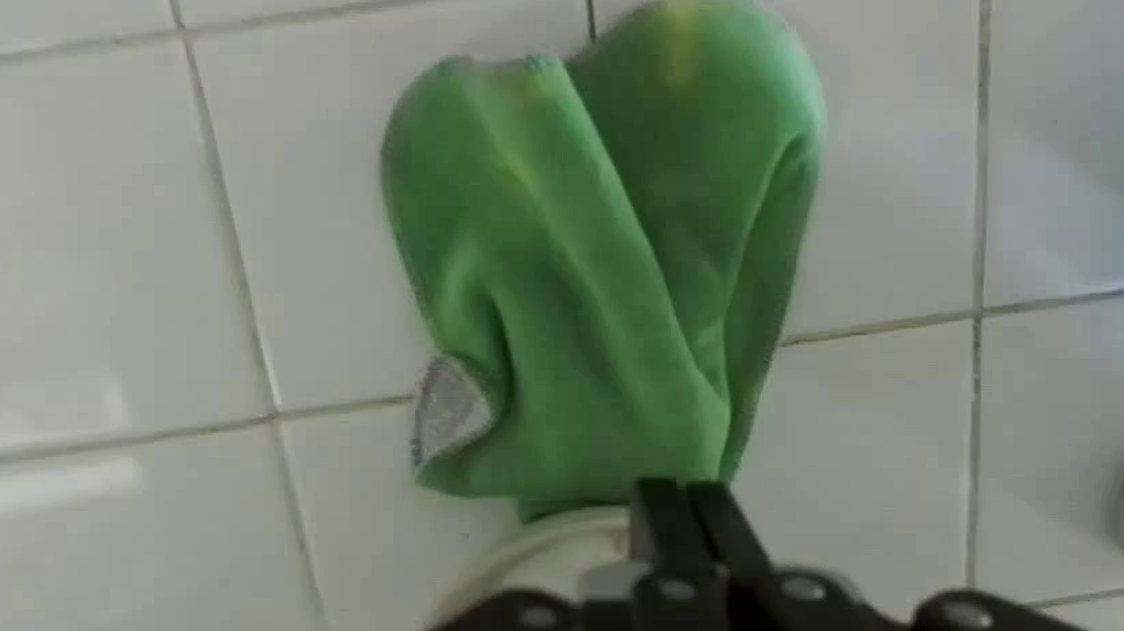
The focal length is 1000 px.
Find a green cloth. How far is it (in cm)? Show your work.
Pixel: (606, 298)
Edge pixels: (408, 281), (804, 233)
Apparent span = sqrt((804 - 408)**2 + (281 - 233)**2) = 399 px
Real span ~ 11.7 cm
Distance from the camera = focal length * real span / apparent span = 1000 * 11.7 / 399 = 29.3 cm
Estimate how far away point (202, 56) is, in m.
0.273
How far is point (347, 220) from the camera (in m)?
0.291
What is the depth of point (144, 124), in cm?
27.8
